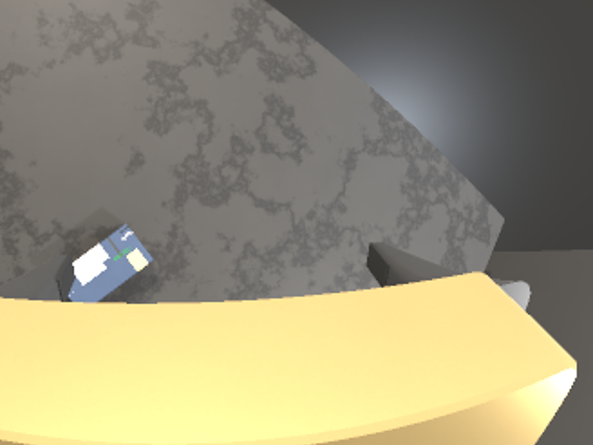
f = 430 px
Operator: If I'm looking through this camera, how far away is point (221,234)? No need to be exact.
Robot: 41 centimetres
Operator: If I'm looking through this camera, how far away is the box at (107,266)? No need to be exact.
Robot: 35 centimetres
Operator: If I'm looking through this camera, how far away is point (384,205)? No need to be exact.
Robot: 49 centimetres
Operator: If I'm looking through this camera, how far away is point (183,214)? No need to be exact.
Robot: 40 centimetres
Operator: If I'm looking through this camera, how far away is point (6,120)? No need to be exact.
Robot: 33 centimetres
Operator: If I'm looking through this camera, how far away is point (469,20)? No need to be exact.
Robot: 143 centimetres
